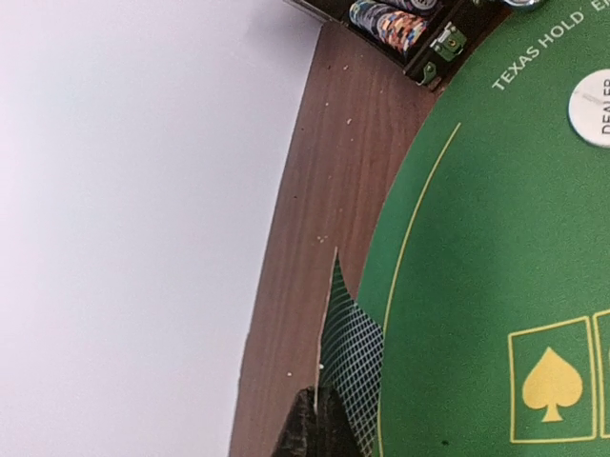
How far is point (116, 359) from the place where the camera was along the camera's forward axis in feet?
1.124

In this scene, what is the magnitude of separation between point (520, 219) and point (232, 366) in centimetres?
40.0

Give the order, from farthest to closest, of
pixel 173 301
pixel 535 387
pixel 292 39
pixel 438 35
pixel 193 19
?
pixel 292 39 > pixel 193 19 > pixel 173 301 > pixel 438 35 > pixel 535 387

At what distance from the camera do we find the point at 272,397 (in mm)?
322

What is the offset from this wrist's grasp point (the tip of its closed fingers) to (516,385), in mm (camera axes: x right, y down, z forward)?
(97, 19, 29)

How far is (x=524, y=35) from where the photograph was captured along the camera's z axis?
0.158 metres

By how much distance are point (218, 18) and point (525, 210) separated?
0.557 meters

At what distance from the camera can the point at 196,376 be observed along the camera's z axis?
1.285 ft

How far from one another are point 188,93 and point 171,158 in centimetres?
10.8

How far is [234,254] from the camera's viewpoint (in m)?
0.439

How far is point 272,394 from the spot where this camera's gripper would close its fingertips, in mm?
264

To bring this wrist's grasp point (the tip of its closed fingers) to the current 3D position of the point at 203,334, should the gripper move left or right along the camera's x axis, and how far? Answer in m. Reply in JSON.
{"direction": "left", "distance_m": 0.151}

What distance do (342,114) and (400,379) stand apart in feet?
0.972

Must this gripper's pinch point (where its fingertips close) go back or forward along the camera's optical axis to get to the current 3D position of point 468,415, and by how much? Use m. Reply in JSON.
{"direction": "forward", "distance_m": 0.045}

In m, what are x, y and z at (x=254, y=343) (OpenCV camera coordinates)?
(-0.077, 0.137, 0.399)

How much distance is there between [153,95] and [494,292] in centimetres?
47.3

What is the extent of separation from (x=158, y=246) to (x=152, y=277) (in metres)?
0.042

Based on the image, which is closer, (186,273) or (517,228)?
(517,228)

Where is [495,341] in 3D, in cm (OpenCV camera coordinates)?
(9.3, 5.3, 14.1)

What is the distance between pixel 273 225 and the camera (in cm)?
45.4

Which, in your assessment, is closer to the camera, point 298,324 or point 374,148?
point 374,148

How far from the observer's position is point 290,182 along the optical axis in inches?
17.40

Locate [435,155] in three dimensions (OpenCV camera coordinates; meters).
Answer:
(0.087, -0.060, 0.215)

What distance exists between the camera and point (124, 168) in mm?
372

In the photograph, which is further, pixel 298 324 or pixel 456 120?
pixel 298 324

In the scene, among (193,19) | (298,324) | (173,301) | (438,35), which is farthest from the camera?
(193,19)

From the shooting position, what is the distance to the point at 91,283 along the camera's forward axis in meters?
0.338
